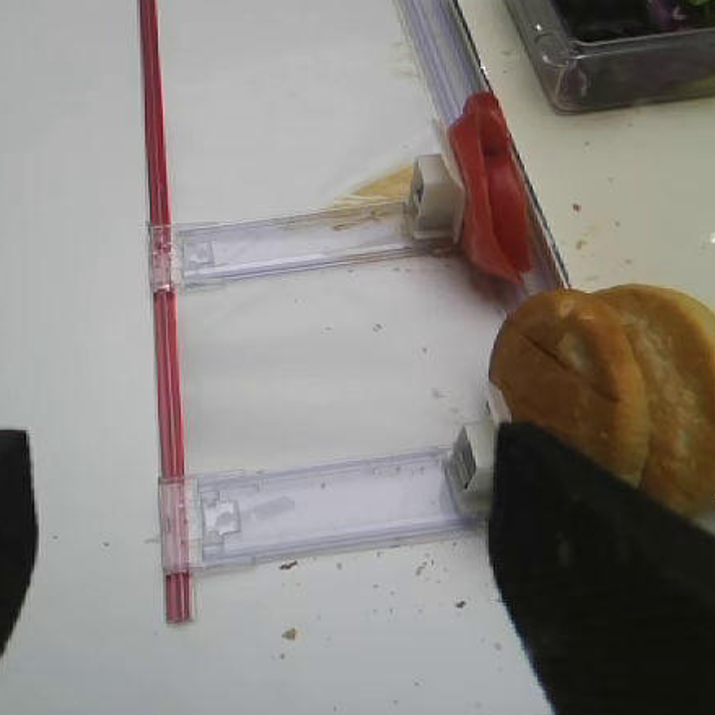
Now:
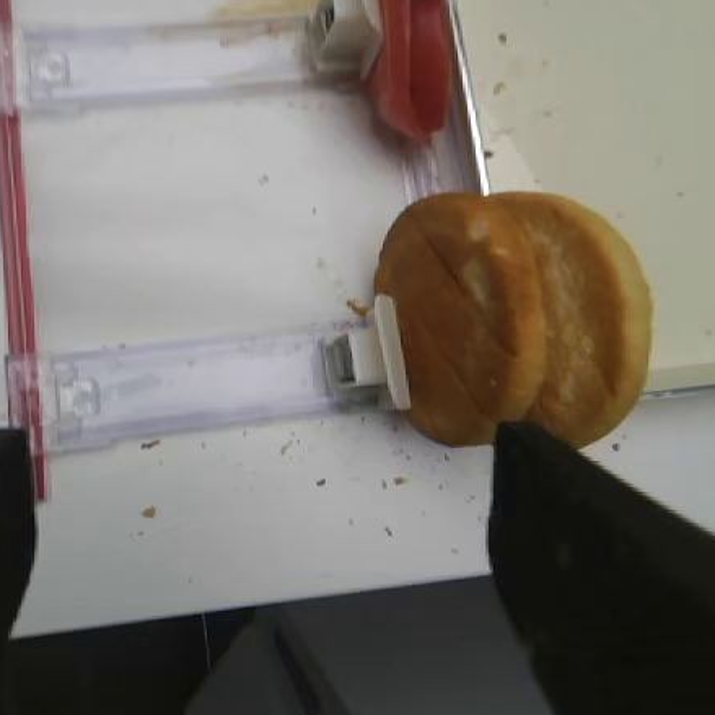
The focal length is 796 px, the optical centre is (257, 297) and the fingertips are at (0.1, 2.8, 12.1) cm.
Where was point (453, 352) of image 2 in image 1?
[565, 425]
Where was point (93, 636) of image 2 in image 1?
out of view
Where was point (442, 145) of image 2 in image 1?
[531, 280]
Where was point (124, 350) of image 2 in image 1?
[261, 475]
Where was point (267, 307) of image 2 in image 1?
[390, 433]
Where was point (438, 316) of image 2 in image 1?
[546, 398]
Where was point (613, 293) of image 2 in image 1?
[700, 343]
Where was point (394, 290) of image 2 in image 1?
[504, 390]
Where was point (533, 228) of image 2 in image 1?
[619, 312]
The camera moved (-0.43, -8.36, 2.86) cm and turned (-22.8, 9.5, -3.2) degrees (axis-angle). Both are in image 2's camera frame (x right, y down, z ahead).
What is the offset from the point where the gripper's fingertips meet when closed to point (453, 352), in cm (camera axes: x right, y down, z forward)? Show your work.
Match in image 1: (565, 425)
Lens distortion: small
Without the rotation = (565, 425) rotated by (22.8, -9.5, 3.2) degrees = (424, 117)
Disparity in y = 117 - 352 = -235 px
Pixels from centre = 117 - 297 = -180 px
Depth = (focal length · move down - pixels from centre · move ahead) / disparity = (796 · (-8.36) - (-180) · 2.86) / (-235) = (-6654.56 - (-514.8)) / (-235) = -6139.76 / (-235) = 26.1 cm
Right of the camera = (x - centre x) · depth / focal length = (453 - 257) · 26.1 / 796 = 6.4 cm
Down from the camera = (y - centre y) · depth / focal length = (352 - 297) · 26.1 / 796 = 1.8 cm
Offset = (right, down, depth) - fingertips = (6.4, 1.8, 26.1) - (0.1, 2.8, 12.1) = (6.3, -1.0, 14.0) cm
Between the fingers? no
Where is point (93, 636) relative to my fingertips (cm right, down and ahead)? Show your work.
Match in image 1: out of view, so can't triangulate
Depth ≈ 30.4 cm
Right of the camera ≈ -6.2 cm
Down from the camera ≈ 12.8 cm
Offset = (right, down, depth) - fingertips = (-6.2, 12.8, 30.4) - (0.1, 2.8, 12.1) = (-6.3, 10.0, 18.3) cm
Between the fingers? no
